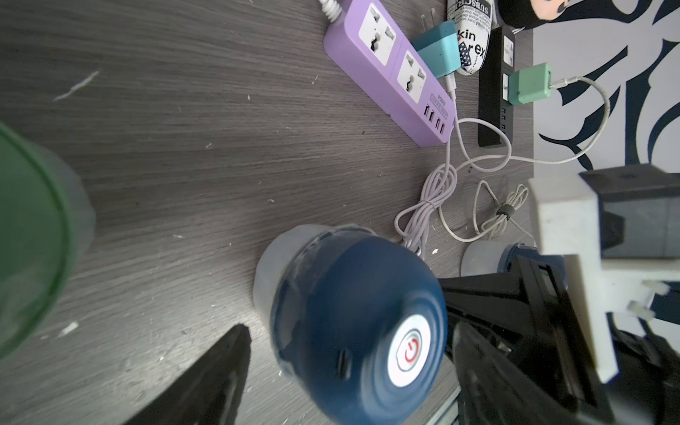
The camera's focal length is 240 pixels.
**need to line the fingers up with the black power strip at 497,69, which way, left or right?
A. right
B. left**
A

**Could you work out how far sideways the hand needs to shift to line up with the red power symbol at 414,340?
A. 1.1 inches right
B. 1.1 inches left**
A

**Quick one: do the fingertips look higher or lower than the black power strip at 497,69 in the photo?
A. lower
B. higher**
A

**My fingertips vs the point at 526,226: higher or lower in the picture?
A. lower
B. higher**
A

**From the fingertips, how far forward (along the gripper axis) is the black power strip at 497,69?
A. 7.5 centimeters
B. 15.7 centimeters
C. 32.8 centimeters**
C

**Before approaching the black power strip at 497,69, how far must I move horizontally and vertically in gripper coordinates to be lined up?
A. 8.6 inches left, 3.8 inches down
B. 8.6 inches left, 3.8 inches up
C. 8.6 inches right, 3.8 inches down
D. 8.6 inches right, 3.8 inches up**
D

